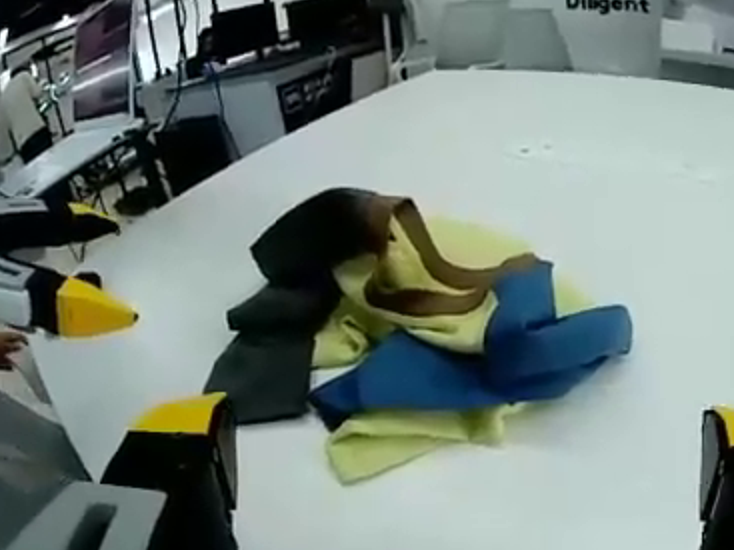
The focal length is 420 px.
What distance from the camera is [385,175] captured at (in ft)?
1.757

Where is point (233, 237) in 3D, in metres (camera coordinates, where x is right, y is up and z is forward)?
(-0.159, 0.040, 0.479)

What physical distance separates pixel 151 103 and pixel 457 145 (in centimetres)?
400.0

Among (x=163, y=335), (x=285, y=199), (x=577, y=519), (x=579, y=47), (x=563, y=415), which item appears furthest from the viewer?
(x=579, y=47)

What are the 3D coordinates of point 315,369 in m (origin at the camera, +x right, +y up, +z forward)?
(-0.038, -0.066, 0.291)

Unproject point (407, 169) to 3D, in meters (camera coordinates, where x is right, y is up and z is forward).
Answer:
(0.051, 0.139, 0.543)

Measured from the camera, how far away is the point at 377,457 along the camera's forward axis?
8.68 inches

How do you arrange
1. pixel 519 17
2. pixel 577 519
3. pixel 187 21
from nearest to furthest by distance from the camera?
pixel 577 519 < pixel 519 17 < pixel 187 21

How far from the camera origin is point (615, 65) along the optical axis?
199.7 cm

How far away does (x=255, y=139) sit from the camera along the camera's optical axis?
2285 mm

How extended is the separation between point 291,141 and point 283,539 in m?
0.691

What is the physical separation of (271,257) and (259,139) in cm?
216.7

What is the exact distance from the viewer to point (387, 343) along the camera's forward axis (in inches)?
10.25

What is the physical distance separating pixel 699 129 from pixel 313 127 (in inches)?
28.37

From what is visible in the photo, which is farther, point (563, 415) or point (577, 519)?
point (563, 415)

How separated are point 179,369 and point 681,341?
371 millimetres

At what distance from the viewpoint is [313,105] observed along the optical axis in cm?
223.1

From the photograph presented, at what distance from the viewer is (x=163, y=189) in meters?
0.848

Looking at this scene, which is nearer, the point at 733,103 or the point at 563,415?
the point at 563,415

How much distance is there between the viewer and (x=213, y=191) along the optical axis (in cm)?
62.4

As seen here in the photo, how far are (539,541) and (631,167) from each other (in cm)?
44.7

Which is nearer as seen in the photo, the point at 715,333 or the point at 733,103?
the point at 715,333

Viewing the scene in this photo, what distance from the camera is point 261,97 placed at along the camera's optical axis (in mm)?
2096
